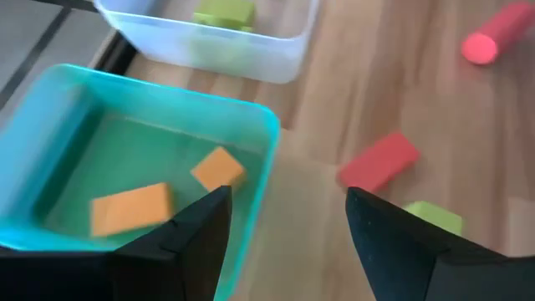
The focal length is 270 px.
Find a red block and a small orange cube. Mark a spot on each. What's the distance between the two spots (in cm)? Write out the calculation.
Red block: at (383, 160), depth: about 21.6 cm
Small orange cube: at (220, 170), depth: about 20.7 cm
Gap across the image: about 12.9 cm
Depth gap = 21.6 - 20.7 = 0.9 cm
Distance = sqrt(gap across the image^2 + depth gap^2) = sqrt(12.9^2 + 0.9^2) = 12.9 cm
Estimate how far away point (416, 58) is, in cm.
26.9
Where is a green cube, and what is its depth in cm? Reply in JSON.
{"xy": [426, 210], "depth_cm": 18.6}
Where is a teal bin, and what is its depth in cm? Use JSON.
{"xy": [109, 134], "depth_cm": 25.5}
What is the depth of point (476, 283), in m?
0.051
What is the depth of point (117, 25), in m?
0.238
